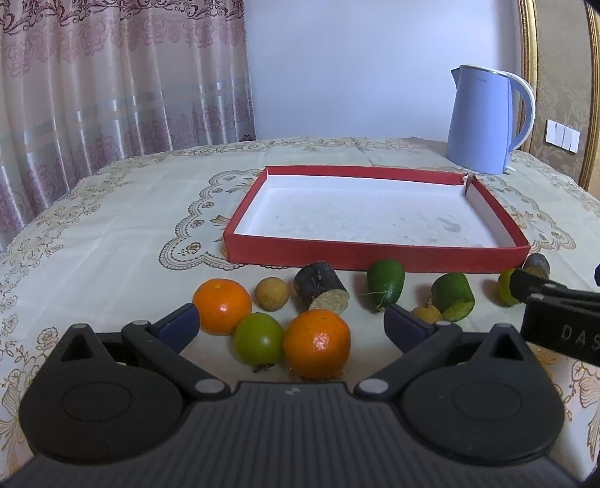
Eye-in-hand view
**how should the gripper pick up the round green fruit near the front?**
gently, with a light even squeeze

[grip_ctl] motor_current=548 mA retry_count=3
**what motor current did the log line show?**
The log line shows a motor current of 548 mA.

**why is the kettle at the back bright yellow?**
it isn't, it's light blue

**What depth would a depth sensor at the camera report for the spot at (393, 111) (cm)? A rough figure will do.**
105 cm.

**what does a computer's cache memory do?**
It keeps recently or often used data close to the processor so it can be reached faster.

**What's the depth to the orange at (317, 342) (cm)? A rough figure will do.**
15 cm.

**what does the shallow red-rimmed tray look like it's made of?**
cardboard, by the look of it

